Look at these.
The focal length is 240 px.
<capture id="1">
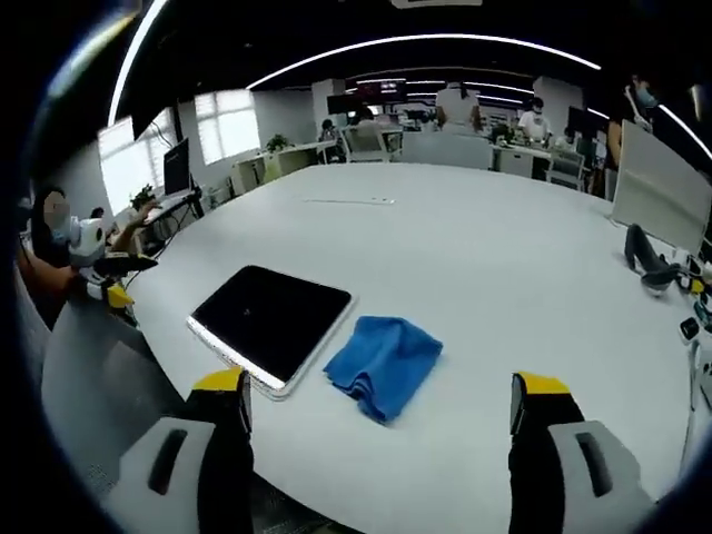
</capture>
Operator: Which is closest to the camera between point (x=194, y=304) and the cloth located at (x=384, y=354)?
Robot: cloth located at (x=384, y=354)
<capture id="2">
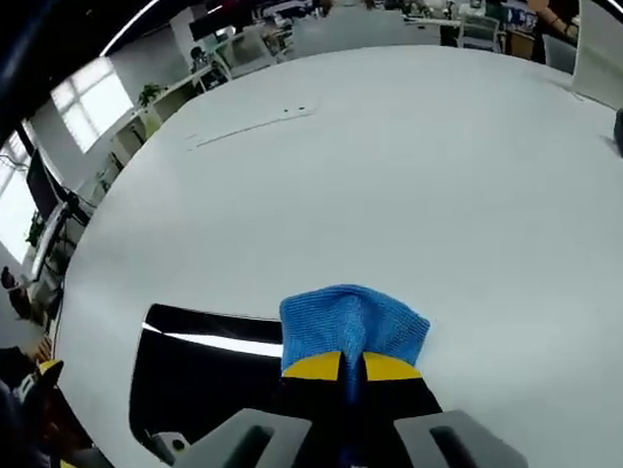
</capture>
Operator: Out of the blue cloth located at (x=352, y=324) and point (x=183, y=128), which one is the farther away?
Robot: point (x=183, y=128)
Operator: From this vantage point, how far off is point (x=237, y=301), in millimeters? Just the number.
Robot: 195
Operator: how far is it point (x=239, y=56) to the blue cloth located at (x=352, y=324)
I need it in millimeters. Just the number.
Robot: 2186
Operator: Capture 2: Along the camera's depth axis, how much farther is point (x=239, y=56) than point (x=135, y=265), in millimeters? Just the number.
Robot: 1268
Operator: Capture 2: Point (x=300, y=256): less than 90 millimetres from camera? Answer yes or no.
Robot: No.
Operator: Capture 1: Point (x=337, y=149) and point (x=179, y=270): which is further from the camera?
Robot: point (x=337, y=149)
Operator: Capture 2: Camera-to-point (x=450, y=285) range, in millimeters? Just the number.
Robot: 152
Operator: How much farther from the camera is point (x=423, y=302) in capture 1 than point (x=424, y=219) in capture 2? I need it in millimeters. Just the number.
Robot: 92
